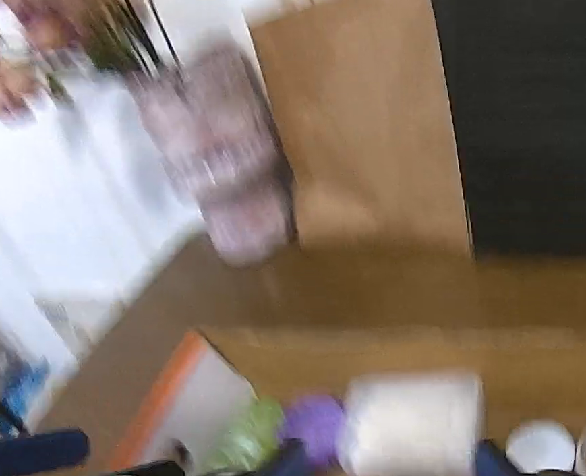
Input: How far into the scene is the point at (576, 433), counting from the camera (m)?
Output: I'd estimate 0.26 metres.
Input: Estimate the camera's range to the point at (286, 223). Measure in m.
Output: Around 0.60 metres.
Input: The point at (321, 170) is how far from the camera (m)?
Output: Estimated at 0.54 metres.
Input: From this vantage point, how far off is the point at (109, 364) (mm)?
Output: I'd say 527 millimetres.
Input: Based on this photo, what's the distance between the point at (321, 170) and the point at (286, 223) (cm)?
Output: I get 9 centimetres.
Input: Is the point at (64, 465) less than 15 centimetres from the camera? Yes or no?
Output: no
